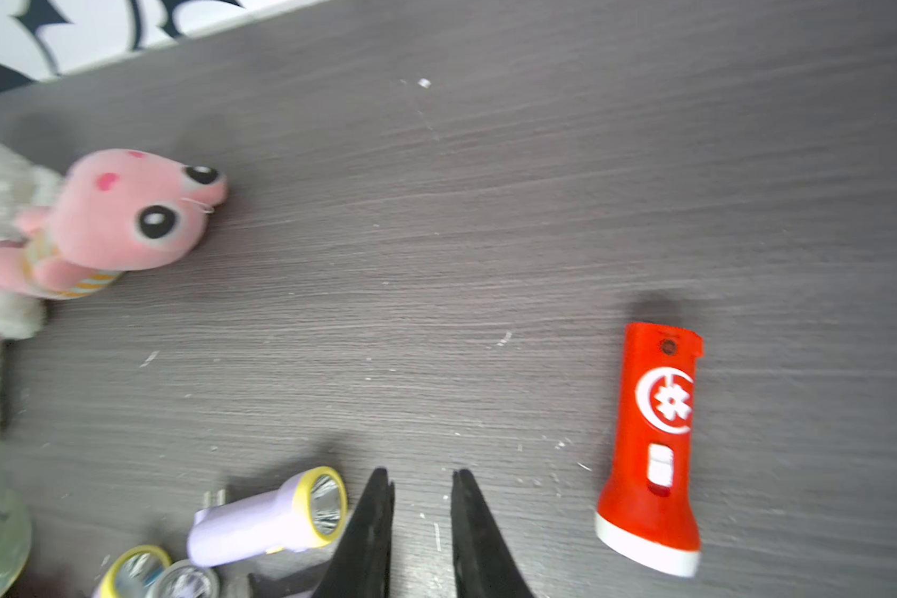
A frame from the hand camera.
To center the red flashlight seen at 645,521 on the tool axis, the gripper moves 4.3 in right and 3.7 in down.
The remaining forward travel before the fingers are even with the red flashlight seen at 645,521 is 1.9 in.
